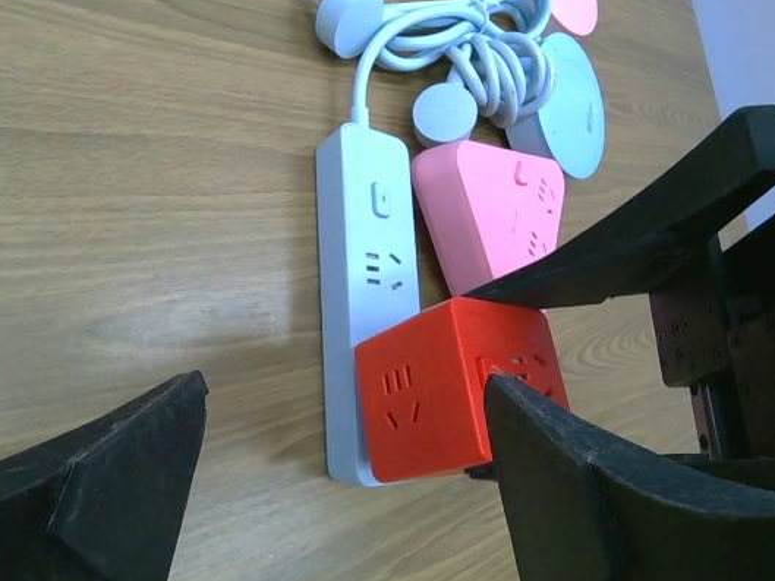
From the camera's view, compared with the light blue disc, is the white power strip right or left? left
In the photo, is the pink cube adapter further right or further left than the white power strip? right
To get to the red cube at (459, 387), which way along the depth axis does the pink cube adapter move, closer to the camera or farther from it? closer
